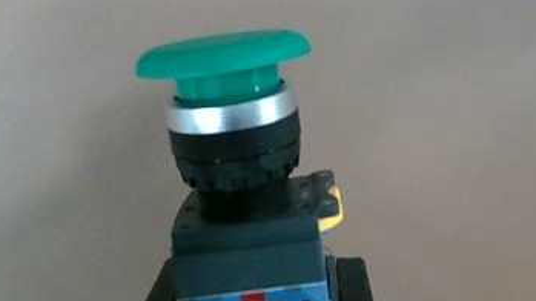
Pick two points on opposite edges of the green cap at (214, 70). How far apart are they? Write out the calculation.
Real size ≈ 3.2 cm
Opposite edges: (161, 79), (301, 56)
Size in the image = √((301 - 161)² + (79 - 56)²) = 142 px
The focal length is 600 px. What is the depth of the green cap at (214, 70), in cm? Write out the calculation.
Distance = focal length · real size / size in the image = 600 · 3.2 / 142 = 13.5 cm
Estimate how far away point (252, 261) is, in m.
0.13
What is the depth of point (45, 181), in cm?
28.7
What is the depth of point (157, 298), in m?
0.14
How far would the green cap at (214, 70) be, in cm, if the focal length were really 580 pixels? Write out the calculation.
Distance = focal length · real size / size in the image = 580 · 3.2 / 142 = 13.1 cm
